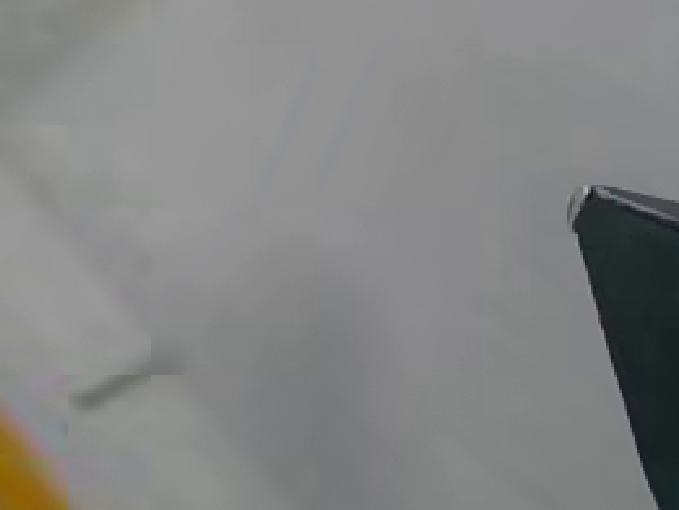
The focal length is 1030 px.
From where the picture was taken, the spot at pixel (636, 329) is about 10 cm away.
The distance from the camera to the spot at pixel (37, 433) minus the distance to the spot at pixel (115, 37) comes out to -4 cm.
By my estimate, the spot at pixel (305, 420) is 14 cm from the camera.
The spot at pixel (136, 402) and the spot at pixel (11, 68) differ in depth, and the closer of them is the spot at pixel (136, 402).
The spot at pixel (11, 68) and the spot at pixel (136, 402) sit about 6 cm from each other.
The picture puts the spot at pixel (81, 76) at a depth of 16 cm.
